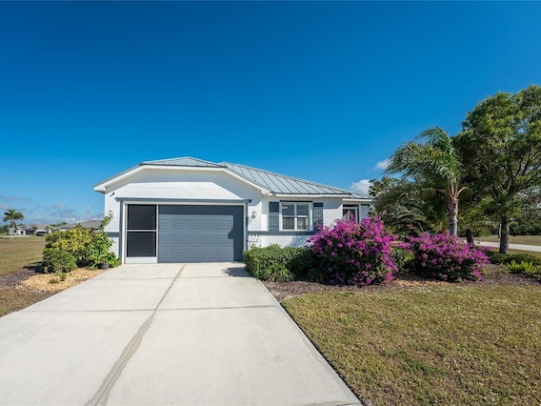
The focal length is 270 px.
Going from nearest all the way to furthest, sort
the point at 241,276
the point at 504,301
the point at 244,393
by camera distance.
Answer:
the point at 244,393 < the point at 504,301 < the point at 241,276

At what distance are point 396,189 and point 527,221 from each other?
20.8 ft

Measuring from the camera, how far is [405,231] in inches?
664

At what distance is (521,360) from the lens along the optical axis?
11.4 ft

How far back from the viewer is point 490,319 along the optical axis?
492 centimetres

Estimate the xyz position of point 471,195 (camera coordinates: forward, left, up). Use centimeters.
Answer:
(1267, -914, 32)

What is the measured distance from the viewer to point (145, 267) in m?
10.1

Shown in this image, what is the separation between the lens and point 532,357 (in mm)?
3576

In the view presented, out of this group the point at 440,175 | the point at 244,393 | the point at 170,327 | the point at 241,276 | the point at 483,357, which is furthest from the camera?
the point at 440,175

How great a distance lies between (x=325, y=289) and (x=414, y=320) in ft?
8.10

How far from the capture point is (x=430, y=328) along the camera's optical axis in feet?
14.7

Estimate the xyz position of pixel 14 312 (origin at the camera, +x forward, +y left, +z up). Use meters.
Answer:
(5.12, 4.88, -2.08)

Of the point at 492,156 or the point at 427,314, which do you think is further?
the point at 492,156

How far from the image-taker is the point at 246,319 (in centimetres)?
485

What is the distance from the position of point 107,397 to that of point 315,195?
441 inches

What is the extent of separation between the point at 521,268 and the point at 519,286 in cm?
206

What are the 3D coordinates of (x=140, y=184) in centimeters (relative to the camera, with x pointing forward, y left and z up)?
(1114, 534, 76)

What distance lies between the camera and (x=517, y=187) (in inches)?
457

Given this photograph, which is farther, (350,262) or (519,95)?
(519,95)

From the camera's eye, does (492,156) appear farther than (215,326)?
Yes

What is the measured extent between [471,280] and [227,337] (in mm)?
7932

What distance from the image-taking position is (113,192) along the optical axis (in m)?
10.9

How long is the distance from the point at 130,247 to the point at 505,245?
16.9m
